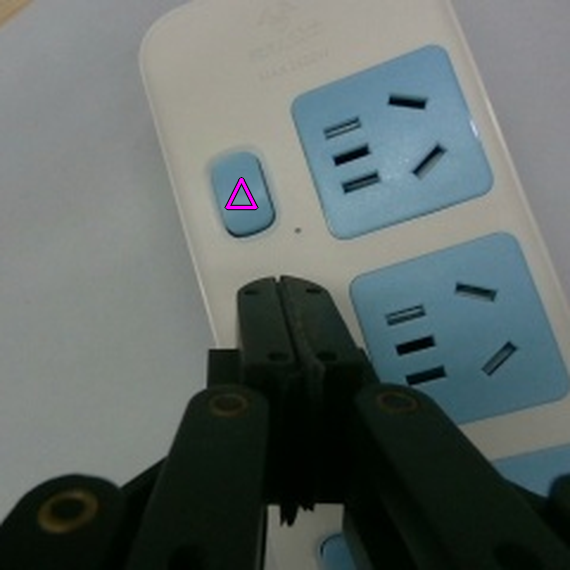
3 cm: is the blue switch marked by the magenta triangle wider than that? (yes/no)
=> No
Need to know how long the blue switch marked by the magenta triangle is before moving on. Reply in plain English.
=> The overall length of the blue switch marked by the magenta triangle works out to 1.9 cm.
